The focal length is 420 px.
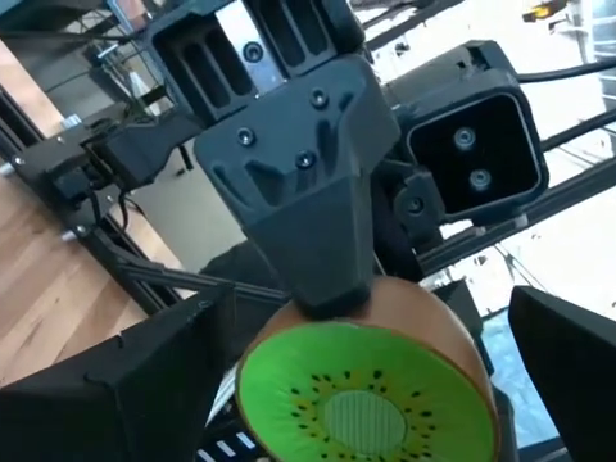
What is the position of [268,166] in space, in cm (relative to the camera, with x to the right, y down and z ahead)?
(-1.2, -1.9, 12.6)

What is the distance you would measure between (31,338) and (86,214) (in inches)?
7.45

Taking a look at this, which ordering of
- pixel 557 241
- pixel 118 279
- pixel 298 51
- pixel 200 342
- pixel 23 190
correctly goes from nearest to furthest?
pixel 200 342 < pixel 298 51 < pixel 23 190 < pixel 118 279 < pixel 557 241

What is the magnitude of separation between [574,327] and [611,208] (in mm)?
3879

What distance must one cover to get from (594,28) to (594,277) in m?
2.201

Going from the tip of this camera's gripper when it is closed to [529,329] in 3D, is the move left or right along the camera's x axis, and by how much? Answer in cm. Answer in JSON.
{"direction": "right", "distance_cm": 3.5}

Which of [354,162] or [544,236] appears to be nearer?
[354,162]

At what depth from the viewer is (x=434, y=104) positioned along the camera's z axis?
6.44 inches

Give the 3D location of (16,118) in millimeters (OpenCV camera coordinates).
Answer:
(-384, -148, 566)

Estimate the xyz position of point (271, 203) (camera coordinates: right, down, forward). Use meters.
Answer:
(-0.009, -0.007, 0.108)

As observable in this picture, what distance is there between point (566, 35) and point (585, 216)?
1.449 metres

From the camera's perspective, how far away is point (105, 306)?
57.9 cm

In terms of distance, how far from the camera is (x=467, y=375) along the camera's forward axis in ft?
0.233

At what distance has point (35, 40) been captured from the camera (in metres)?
1.960

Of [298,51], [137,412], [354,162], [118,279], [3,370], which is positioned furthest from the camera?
[118,279]

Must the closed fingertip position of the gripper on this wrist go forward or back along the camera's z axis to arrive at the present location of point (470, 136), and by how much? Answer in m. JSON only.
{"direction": "forward", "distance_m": 0.051}

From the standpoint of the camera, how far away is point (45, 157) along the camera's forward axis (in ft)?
1.821

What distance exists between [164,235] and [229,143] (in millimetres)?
2606

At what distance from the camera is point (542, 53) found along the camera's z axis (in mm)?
3145

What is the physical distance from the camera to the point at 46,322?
18.92 inches

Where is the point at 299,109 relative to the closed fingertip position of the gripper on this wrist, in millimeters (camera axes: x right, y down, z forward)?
(-19, -56, 14)

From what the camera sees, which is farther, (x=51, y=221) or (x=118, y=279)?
(x=118, y=279)

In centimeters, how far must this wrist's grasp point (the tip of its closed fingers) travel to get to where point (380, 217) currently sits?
6.3

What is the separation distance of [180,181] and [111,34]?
1.086 meters

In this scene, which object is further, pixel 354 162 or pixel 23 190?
pixel 23 190

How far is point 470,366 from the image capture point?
0.238 ft

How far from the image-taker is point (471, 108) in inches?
6.12
